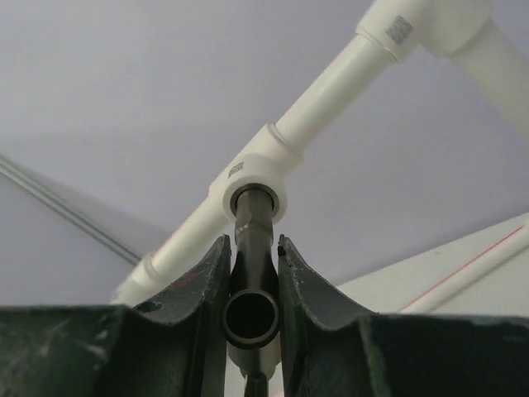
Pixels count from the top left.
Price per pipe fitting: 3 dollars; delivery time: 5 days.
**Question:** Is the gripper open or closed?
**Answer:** Closed around a dark object.

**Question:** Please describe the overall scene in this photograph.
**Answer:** A dark gripper reaches up from the bottom of the view towards a white pipe assembly that runs diagonally across the frame. A dark, rod-like object lies between the fingers and lines up with the round opening of a pipe fitting. The background is a plain, pale grey surface.

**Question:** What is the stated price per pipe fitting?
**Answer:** 3 dollars.

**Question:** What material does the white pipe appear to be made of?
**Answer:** The white pipe appears to be made of plastic.

**Question:** Given the gripper's current pointing direction, how far ahead of the fingertips is the point near (252, 219)? (Unit: m) Reply in plain English.
**Answer:** Around 0.013 meters forward.

